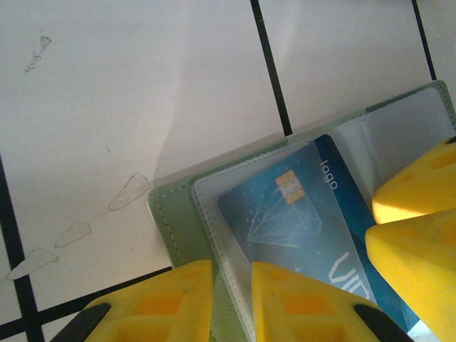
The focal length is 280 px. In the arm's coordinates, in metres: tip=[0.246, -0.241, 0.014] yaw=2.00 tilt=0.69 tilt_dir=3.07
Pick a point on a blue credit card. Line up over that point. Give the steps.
Blue credit card: at (300, 216)
Spot straight below the gripper: (229, 274)
Offset right in the image ≈ 0.028 m
Offset up in the image ≈ 0.019 m
Image right, in the arm's axes = (cos(yaw), sin(yaw)) = (cos(2.00), sin(2.00)) = (-0.416, 0.909)
Image up, in the arm's axes = (-sin(yaw), cos(yaw)) = (-0.909, -0.416)
Move = offset right × image right + offset up × image up = 0.028 × (-0.416, 0.909) + 0.019 × (-0.909, -0.416) = (-0.029, 0.018) m
Goal = tip + move = (0.246, -0.241) + (-0.029, 0.018) = (0.217, -0.223) m
Length of the move = √((-0.029)² + 0.018²) = 0.034 m
Lined up to begin with (within 0.02 m)? 0.034 ≥ 0.02, so no
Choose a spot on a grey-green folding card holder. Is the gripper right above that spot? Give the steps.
Grey-green folding card holder: at (182, 206)
Spot straight below the gripper: (229, 274)
Offset right in the image ≈ -0.015 m
Offset up in the image ≈ 0.022 m
Image right, in the arm's axes = (cos(yaw), sin(yaw)) = (cos(2.00), sin(2.00)) = (-0.416, 0.909)
Image up, in the arm's axes = (-sin(yaw), cos(yaw)) = (-0.909, -0.416)
Move = offset right × image right + offset up × image up = -0.015 × (-0.416, 0.909) + 0.022 × (-0.909, -0.416) = (-0.014, -0.023) m
Goal = tip + move = (0.246, -0.241) + (-0.014, -0.023) = (0.232, -0.264) m
Length of the move = √((-0.014)² + (-0.023)²) = 0.027 m
Lined up (within 0.02 m)? 0.027 ≥ 0.02, so no
